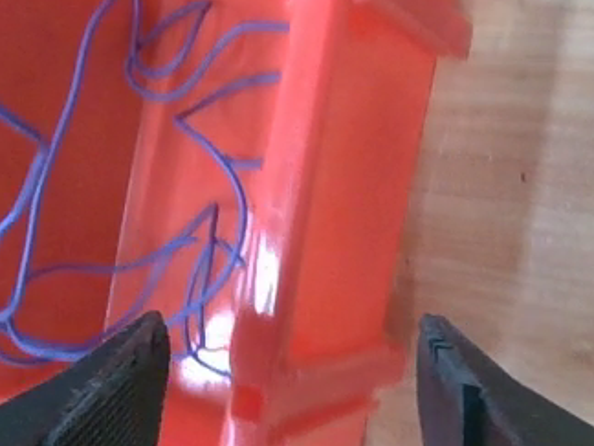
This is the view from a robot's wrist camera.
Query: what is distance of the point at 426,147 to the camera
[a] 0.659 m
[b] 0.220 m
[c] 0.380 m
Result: [b] 0.220 m
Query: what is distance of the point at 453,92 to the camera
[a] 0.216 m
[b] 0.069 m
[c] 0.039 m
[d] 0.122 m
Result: [a] 0.216 m
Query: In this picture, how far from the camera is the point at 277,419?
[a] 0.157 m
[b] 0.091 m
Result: [a] 0.157 m
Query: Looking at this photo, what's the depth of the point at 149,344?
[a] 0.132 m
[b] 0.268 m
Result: [a] 0.132 m
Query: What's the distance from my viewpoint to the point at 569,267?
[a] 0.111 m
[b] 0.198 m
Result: [b] 0.198 m
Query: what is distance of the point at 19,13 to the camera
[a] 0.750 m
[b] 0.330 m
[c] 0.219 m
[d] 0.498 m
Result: [c] 0.219 m
